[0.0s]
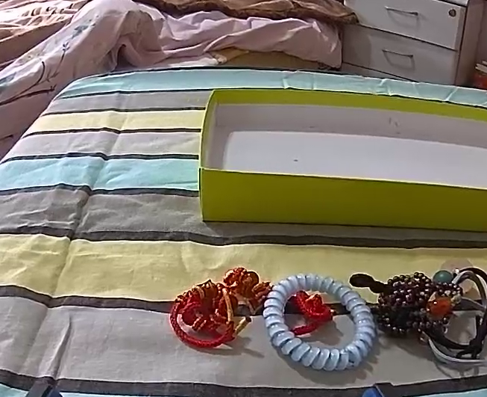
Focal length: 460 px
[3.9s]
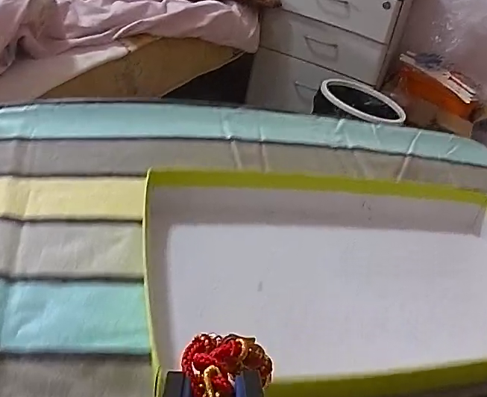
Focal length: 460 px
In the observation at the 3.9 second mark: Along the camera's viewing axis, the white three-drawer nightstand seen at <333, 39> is 1.276 m out.
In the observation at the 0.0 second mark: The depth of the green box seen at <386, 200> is 0.262 m.
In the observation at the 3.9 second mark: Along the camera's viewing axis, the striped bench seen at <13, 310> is 0.213 m out.
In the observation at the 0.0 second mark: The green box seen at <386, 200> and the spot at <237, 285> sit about 0.106 m from each other.
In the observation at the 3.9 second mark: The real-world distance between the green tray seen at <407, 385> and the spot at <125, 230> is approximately 0.189 m.
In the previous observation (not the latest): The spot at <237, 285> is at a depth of 0.218 m.
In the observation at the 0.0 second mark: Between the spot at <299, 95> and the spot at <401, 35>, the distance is 1.101 m.
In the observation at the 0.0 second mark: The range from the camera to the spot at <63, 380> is 0.171 m.
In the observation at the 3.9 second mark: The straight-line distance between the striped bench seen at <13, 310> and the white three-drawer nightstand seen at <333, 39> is 1.247 m.
